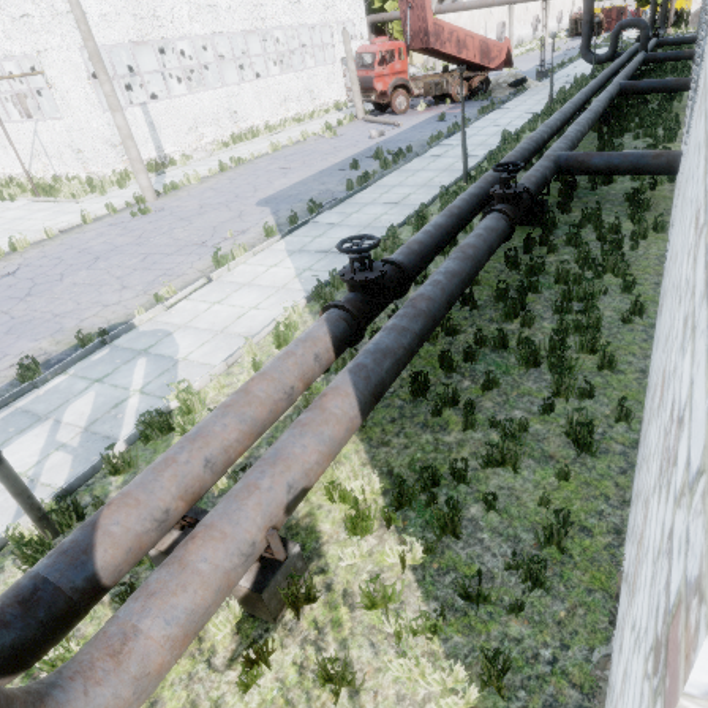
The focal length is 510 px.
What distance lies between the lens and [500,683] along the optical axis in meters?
3.74

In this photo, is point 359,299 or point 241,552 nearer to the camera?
point 241,552

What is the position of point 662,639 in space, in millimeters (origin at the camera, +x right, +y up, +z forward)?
(848, -782, 1271)

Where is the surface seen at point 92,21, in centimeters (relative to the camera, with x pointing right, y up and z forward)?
(-1094, 1413, 2350)

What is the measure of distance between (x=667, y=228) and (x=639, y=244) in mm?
1132

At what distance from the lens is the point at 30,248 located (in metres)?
17.3

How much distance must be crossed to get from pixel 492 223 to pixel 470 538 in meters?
6.22

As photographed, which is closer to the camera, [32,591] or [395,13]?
[32,591]

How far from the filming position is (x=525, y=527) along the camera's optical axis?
5.15 metres

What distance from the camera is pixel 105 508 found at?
186 inches

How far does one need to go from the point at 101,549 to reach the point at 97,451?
3.57 m

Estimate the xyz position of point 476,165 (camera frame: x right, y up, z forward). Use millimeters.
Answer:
(4486, 6766, 18060)

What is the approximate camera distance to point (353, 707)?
4052 millimetres

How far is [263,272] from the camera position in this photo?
41.2 ft

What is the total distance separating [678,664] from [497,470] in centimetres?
506

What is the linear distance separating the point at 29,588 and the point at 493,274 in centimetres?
907

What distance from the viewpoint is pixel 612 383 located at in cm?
685

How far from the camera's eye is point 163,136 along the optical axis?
88.9 ft

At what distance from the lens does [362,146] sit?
24.4 m

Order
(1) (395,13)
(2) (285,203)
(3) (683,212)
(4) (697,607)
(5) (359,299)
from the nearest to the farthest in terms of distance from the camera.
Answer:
(4) (697,607) → (3) (683,212) → (5) (359,299) → (2) (285,203) → (1) (395,13)

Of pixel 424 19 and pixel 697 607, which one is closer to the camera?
pixel 697 607

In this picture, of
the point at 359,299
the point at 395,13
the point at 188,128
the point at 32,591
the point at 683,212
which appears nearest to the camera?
the point at 32,591

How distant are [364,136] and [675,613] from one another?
27988mm
